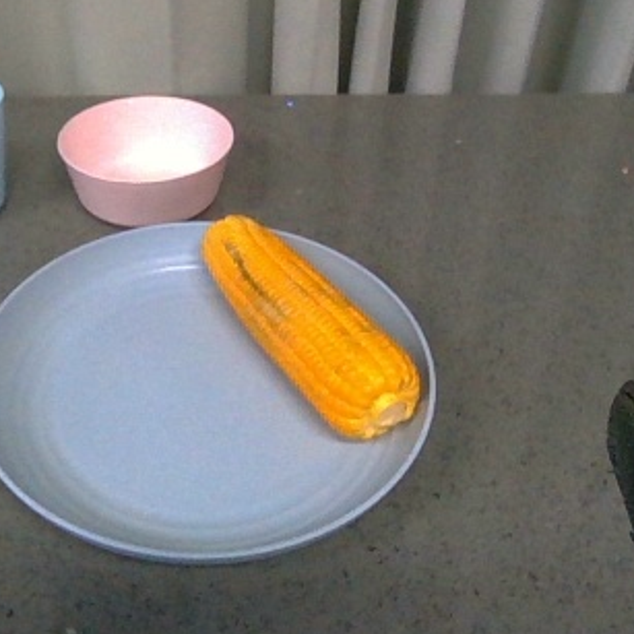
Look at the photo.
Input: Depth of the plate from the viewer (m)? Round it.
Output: 0.40 meters, roughly.
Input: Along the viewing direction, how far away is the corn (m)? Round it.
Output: Depth: 0.40 meters.
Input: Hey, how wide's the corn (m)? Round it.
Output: 0.05 meters
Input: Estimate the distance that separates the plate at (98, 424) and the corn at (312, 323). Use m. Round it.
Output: Looks like 0.12 meters.
